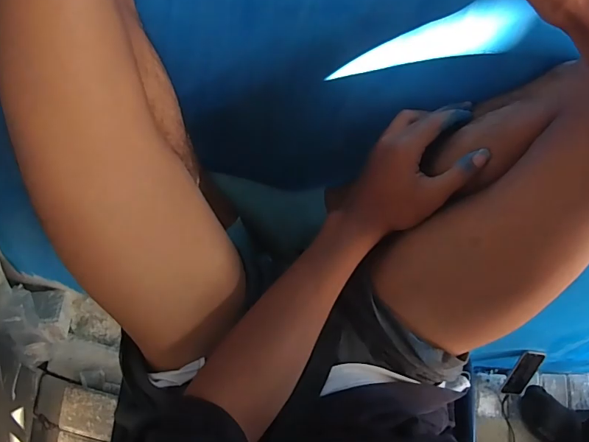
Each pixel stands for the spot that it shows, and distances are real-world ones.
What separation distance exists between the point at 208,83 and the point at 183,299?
0.754 ft

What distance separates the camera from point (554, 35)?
334 mm

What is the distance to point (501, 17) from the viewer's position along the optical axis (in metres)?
0.335

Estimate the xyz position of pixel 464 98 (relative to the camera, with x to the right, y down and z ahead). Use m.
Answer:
(0.167, -0.124, 0.417)

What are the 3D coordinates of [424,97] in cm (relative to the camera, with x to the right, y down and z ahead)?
(12.7, -12.5, 42.8)

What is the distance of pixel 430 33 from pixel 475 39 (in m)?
0.041

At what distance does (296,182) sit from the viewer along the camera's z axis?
21.06 inches

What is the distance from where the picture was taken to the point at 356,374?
15.77 inches

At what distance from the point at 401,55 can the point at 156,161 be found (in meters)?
0.239

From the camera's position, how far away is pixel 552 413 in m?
0.964

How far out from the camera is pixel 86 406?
33.55 inches

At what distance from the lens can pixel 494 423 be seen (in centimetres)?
98.8

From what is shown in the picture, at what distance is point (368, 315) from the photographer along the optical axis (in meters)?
0.427

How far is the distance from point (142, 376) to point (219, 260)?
0.130 metres

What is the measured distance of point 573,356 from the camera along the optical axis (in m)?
0.987

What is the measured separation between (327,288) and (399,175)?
11.9 centimetres

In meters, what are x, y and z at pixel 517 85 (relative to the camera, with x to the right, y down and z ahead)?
(0.212, -0.133, 0.386)
